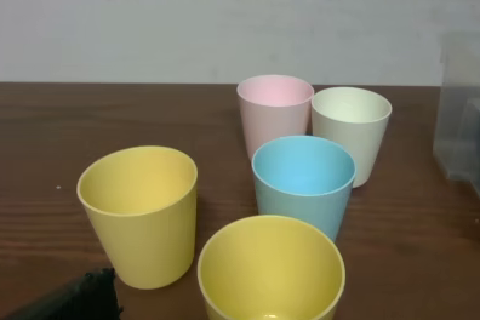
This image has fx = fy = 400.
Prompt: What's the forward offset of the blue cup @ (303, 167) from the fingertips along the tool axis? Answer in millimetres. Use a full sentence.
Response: The forward offset of the blue cup @ (303, 167) from the gripper's fingertips along the gripper's pointing direction is 211 millimeters.

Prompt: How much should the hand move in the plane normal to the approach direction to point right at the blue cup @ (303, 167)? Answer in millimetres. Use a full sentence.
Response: In gripper coordinates, pointing the fingers straight at the blue cup @ (303, 167) calls for a shift of 5 millimeters to the right and 85 millimeters down.

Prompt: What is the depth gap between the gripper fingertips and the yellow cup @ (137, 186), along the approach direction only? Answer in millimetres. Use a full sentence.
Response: For the fingertips to be even with the yellow cup @ (137, 186), the arm must advance 178 millimeters.

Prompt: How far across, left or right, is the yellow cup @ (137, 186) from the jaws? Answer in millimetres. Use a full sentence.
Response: Lining my fingers up with the yellow cup @ (137, 186) takes a sideways move of 119 millimeters to the left.

